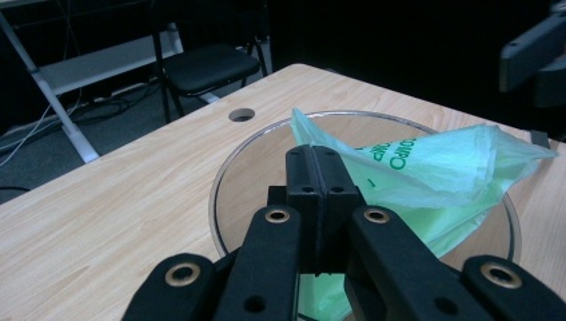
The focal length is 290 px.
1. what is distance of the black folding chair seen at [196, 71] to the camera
~45.3 in.
